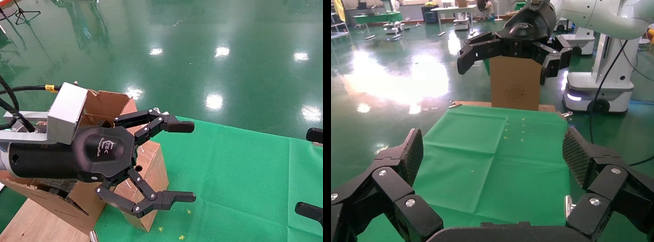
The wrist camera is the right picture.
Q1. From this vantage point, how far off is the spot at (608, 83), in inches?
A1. The depth is 81.7 in.

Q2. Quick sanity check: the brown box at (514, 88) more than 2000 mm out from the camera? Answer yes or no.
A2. no

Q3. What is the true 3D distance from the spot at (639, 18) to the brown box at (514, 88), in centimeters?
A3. It's about 112.8 cm.

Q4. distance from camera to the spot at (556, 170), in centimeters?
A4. Roughly 78.6 cm.

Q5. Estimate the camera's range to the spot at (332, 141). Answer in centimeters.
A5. 194.0 cm.

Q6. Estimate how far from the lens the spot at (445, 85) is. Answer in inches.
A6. 116.7 in or so.

